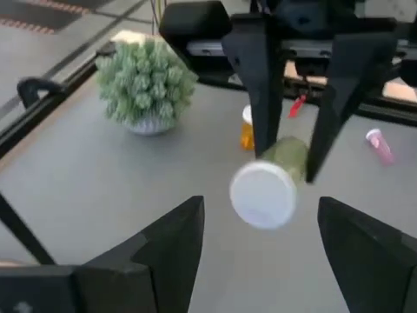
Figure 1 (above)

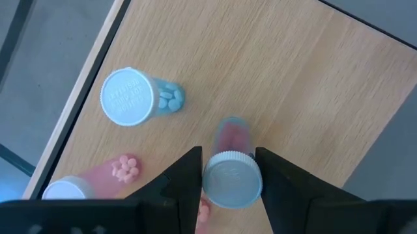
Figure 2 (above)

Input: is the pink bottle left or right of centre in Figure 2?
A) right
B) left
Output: B)
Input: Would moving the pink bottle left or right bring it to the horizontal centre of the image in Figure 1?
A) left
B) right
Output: A)
